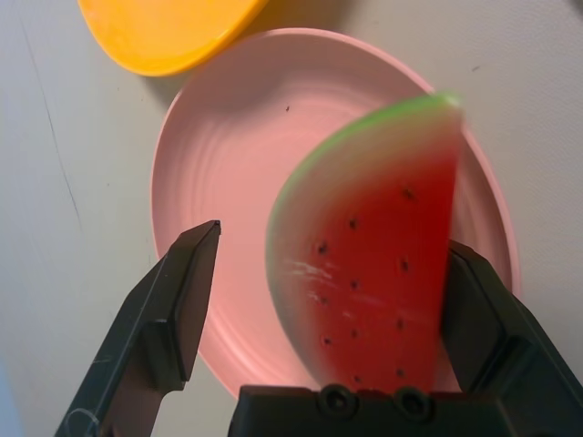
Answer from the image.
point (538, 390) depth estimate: 7 centimetres
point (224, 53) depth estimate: 16 centimetres
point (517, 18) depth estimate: 11 centimetres
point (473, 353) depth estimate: 9 centimetres
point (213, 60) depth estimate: 17 centimetres
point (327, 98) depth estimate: 16 centimetres
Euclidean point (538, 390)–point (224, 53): 17 centimetres
